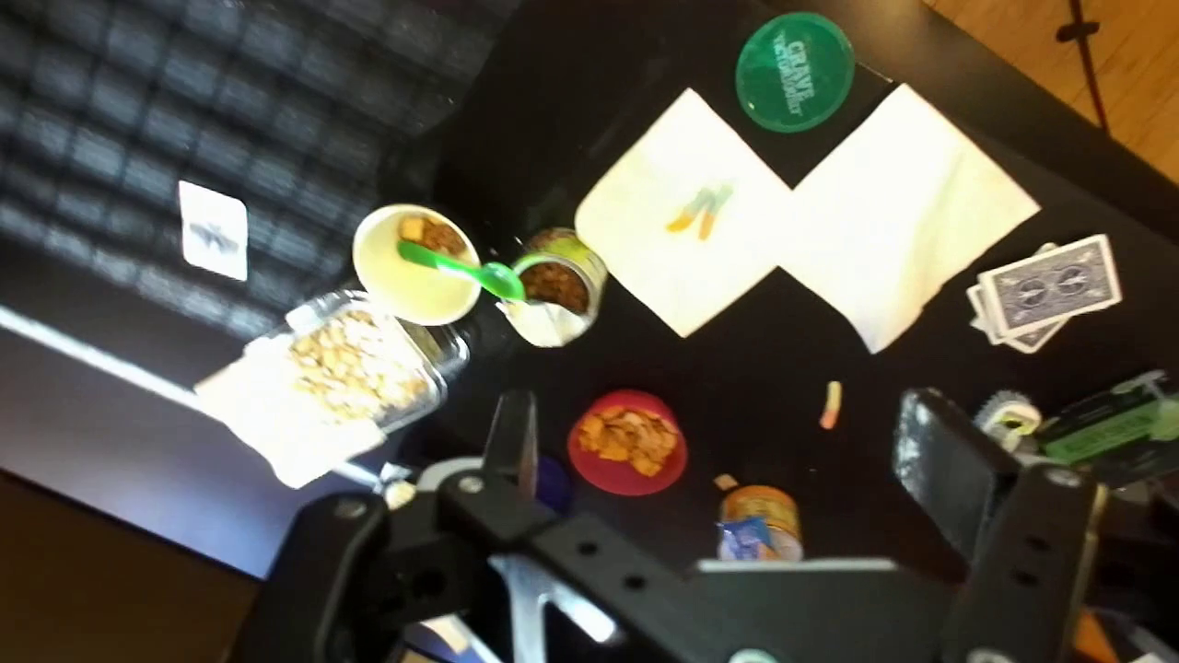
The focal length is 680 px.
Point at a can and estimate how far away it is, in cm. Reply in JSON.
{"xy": [755, 500], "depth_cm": 72.5}
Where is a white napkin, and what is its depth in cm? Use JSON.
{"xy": [910, 201], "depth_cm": 56.0}
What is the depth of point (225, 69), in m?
0.598
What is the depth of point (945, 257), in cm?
57.9
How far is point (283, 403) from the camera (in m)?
0.720
